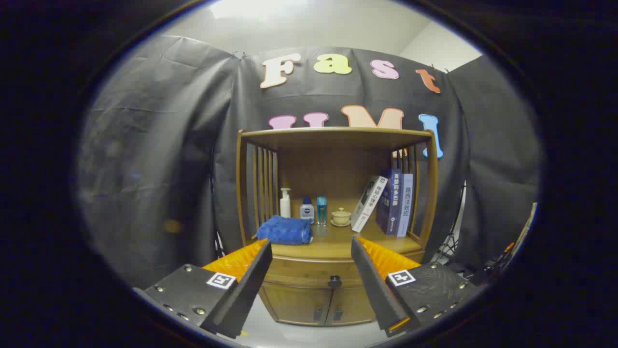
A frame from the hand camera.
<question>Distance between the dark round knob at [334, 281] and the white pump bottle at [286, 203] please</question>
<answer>roughly 16.3 inches</answer>
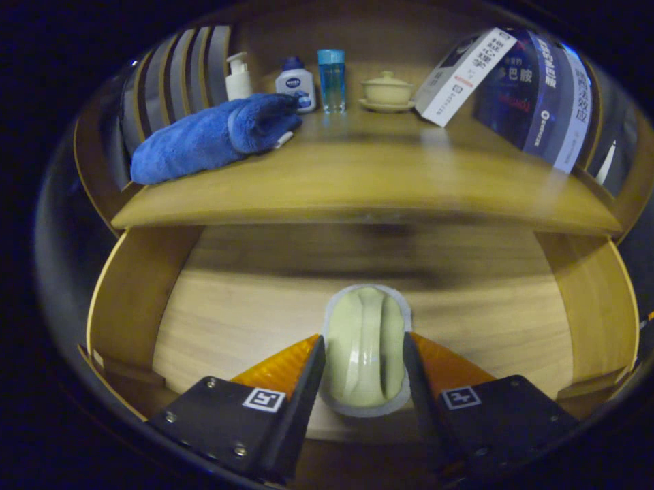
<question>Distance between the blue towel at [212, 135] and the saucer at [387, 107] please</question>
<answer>roughly 9.4 inches</answer>
